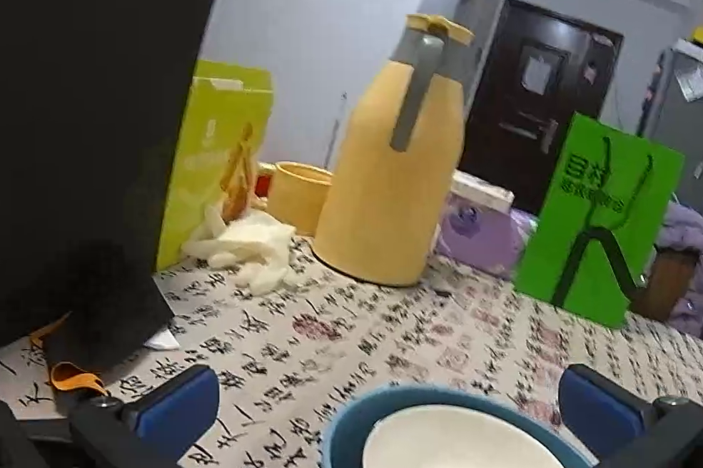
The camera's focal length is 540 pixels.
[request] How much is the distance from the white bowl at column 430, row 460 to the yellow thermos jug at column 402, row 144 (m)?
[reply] My estimate is 0.370m.
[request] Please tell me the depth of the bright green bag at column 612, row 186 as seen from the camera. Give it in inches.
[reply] Close to 28.4in.
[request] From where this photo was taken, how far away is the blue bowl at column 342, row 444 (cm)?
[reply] About 23.8cm from the camera.
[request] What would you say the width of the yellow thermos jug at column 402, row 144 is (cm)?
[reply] Maybe 13.7cm.
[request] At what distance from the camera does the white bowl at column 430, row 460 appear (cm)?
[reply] 28.7cm from the camera.
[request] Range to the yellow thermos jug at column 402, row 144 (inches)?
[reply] 22.7in.
